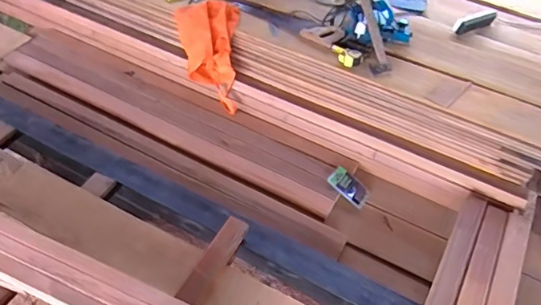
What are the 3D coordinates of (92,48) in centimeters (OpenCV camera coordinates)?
(-82.7, -48.3, 226.9)

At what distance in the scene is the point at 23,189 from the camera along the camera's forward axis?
1.58 m

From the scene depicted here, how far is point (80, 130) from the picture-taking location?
2048 mm

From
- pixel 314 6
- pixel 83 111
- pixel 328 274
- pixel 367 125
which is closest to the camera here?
pixel 328 274

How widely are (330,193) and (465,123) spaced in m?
0.55

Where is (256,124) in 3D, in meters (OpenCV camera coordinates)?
(-0.057, -0.116, 1.979)

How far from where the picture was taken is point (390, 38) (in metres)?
1.93

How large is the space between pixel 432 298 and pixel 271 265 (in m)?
0.53

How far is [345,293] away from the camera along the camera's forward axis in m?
1.53

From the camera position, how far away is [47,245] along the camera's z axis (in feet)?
4.52

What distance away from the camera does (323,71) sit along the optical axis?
1.89 metres

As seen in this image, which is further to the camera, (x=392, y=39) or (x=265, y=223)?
(x=392, y=39)

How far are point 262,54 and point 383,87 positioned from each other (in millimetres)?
499

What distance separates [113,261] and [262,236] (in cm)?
50.1

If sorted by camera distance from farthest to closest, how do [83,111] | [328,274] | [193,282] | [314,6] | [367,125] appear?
1. [314,6]
2. [83,111]
3. [367,125]
4. [328,274]
5. [193,282]

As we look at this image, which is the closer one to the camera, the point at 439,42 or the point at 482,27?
the point at 439,42

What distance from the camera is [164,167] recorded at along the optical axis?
1770 mm

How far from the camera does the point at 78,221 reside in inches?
63.86

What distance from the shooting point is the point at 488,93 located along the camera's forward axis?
175.1 centimetres

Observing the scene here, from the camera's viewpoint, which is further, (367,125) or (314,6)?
(314,6)

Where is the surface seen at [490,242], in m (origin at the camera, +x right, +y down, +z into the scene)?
(0.709, 0.292, 1.576)

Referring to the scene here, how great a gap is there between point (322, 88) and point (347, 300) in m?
0.80

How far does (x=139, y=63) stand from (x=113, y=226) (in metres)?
0.86
